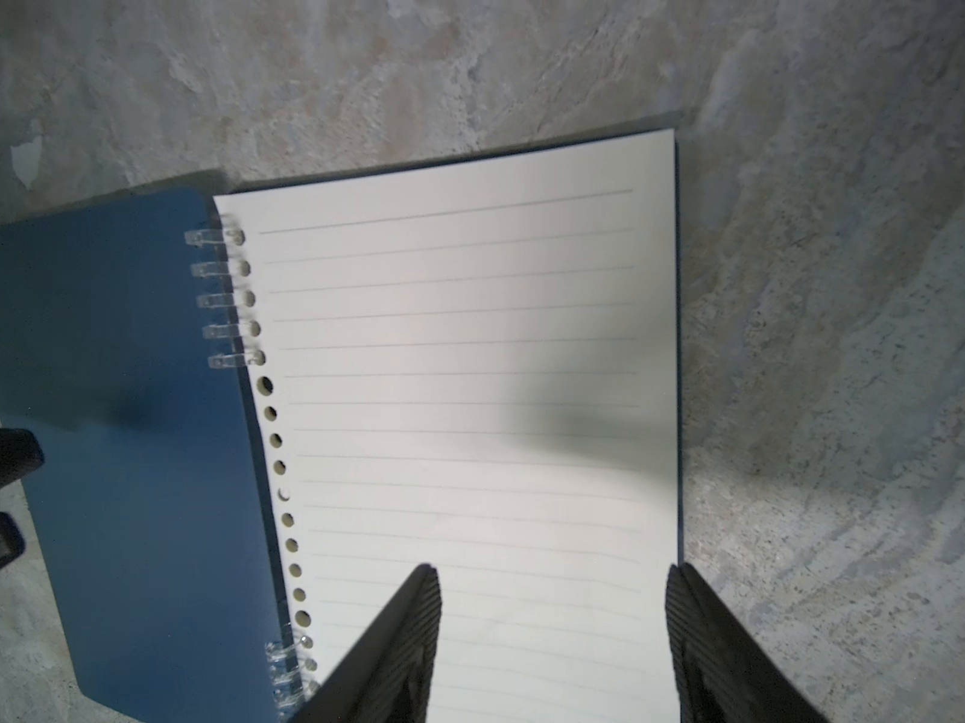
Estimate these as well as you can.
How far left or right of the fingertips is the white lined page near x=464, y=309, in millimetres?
left by 26
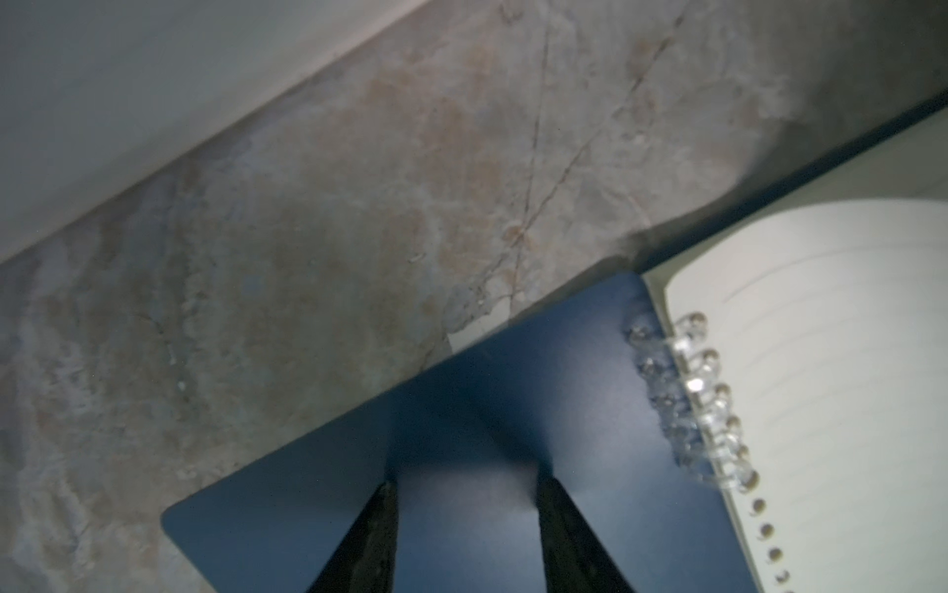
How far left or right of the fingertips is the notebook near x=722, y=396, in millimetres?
right by 70
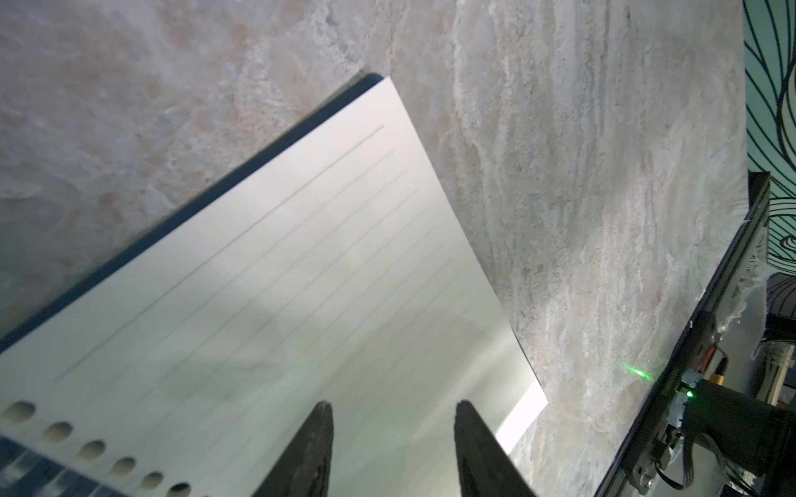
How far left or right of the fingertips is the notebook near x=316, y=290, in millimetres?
left by 31
